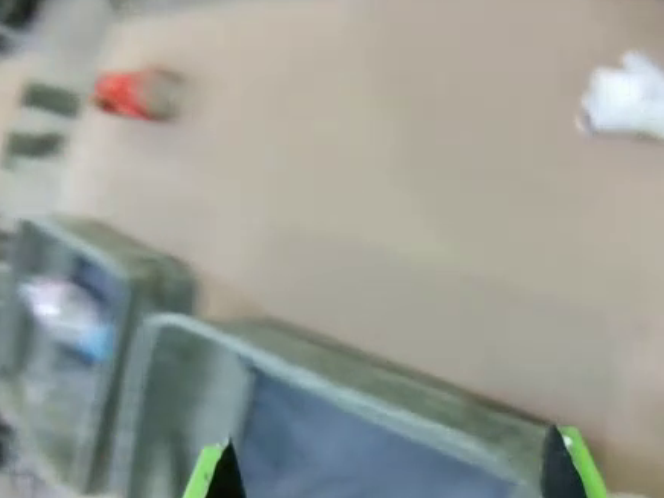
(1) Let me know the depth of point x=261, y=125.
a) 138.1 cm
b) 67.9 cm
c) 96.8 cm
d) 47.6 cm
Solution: d
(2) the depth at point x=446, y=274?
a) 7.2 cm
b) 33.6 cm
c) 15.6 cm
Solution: b
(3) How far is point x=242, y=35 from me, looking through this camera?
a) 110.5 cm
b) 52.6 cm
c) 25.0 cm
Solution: b
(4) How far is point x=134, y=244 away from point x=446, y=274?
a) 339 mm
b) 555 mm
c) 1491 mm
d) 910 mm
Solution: a
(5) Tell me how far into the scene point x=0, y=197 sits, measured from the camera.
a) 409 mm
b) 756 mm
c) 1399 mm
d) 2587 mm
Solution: c
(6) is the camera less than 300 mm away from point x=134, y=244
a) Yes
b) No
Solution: b
